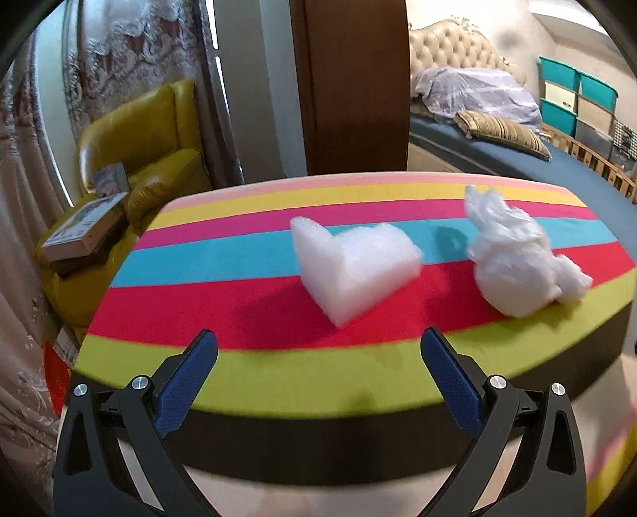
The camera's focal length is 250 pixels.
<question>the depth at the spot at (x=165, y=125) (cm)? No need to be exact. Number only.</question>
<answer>91</answer>
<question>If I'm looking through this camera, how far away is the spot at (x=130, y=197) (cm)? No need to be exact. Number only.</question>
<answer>63</answer>
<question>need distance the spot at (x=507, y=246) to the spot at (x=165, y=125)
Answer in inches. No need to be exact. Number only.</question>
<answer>54</answer>
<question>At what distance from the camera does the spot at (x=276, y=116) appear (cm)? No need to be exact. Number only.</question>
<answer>115</answer>
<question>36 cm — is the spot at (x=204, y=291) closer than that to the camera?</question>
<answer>Yes.</answer>
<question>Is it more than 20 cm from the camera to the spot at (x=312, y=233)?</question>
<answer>No.</answer>
